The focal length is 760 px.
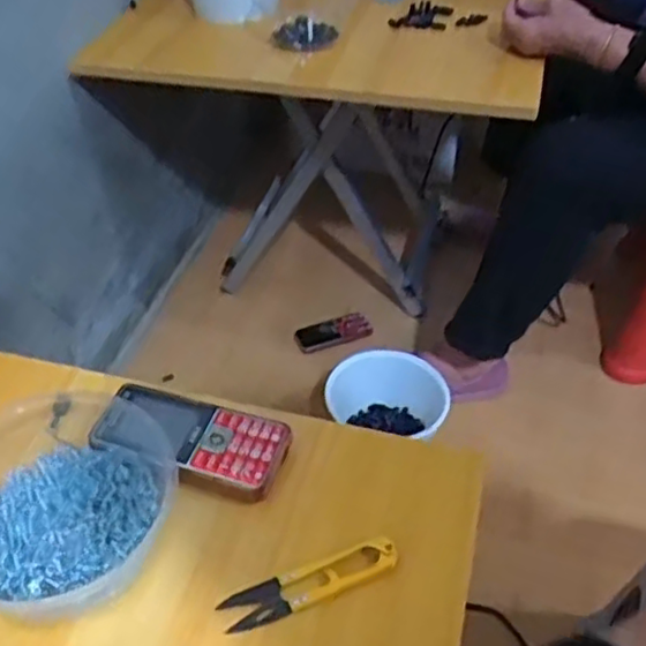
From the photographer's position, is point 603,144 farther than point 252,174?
No

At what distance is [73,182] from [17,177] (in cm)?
12.3

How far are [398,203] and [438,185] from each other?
34.8 centimetres

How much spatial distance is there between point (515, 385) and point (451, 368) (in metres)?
0.11

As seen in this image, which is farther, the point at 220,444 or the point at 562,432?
the point at 562,432

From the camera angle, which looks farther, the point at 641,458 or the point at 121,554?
the point at 641,458

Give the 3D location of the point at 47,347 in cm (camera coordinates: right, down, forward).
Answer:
(-38.4, 3.5, 103.6)

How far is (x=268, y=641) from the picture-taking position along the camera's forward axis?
41.2 cm

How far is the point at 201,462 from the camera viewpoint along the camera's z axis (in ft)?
1.59

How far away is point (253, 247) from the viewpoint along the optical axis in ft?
4.88

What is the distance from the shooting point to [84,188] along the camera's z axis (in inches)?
43.99

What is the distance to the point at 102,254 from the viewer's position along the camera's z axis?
1202 mm

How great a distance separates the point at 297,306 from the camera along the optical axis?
1.45 metres

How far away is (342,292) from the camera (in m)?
1.43

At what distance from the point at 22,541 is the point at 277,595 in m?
0.16

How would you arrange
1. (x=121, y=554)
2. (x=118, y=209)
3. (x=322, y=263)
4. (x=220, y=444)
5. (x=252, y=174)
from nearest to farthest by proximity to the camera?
(x=121, y=554)
(x=220, y=444)
(x=118, y=209)
(x=322, y=263)
(x=252, y=174)

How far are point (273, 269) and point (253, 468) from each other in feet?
3.28

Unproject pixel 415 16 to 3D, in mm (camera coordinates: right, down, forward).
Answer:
(132, -440, 1112)

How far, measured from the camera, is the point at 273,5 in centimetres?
106.3

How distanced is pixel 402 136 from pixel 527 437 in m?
0.75

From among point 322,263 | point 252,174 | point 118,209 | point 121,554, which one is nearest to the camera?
point 121,554

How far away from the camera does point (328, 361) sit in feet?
4.25

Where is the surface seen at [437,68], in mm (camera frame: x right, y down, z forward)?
(156, -349, 1064)
